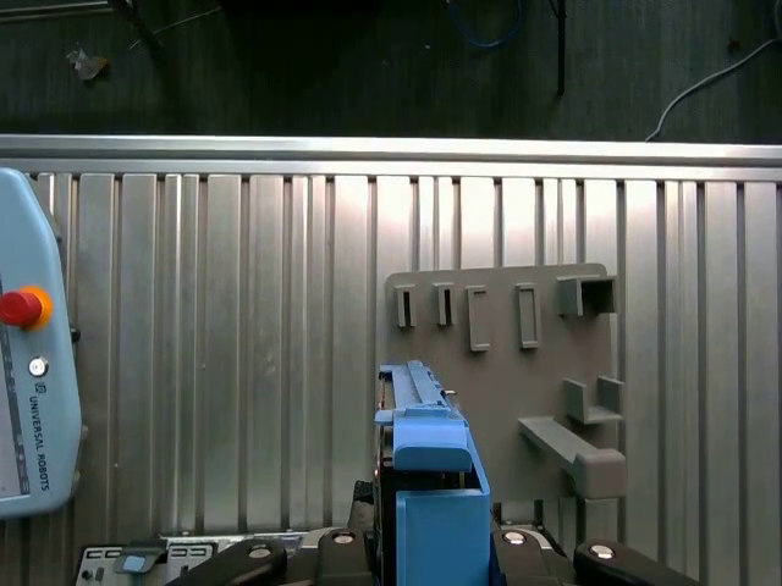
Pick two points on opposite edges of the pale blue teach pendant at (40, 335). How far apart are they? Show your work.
Physical size ≈ 25.8 cm
Endpoints: (40, 206), (40, 513)
Apparent size = 513 − 206 = 307 px
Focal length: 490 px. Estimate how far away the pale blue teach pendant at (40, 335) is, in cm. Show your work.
Depth = focal length × physical size ÷ apparent size = 490 × 25.8 ÷ 307 = 41.2 cm
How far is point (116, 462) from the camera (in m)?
0.45
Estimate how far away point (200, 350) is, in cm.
44.7
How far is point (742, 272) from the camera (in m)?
0.46
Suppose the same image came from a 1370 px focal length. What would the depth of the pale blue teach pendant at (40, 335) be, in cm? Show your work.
Depth = focal length × physical size ÷ apparent size = 1370 × 25.8 ÷ 307 = 115.1 cm
